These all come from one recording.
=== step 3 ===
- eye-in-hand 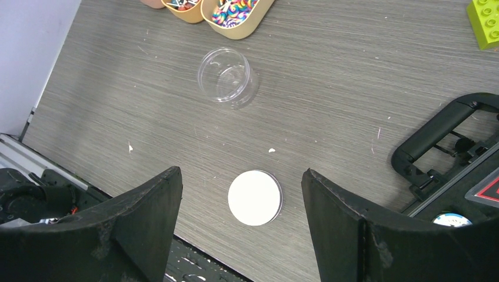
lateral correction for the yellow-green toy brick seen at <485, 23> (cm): right 30.0
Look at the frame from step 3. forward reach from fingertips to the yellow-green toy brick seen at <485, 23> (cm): 23.2
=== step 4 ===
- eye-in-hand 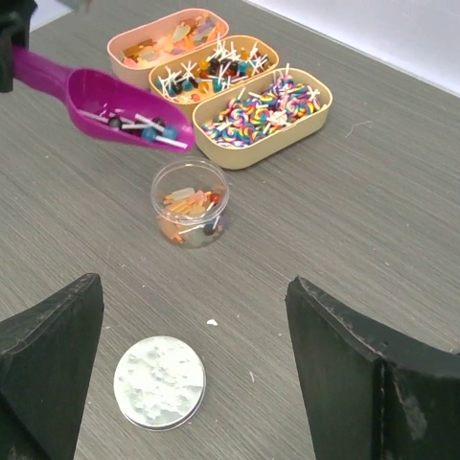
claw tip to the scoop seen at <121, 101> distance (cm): 27.7
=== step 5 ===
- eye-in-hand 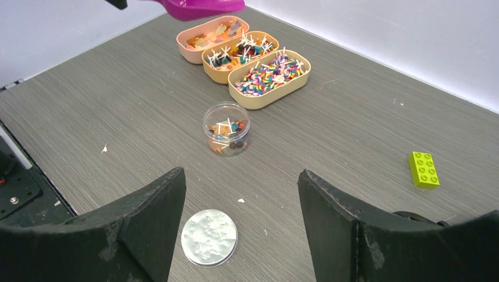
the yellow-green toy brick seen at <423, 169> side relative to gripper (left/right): right
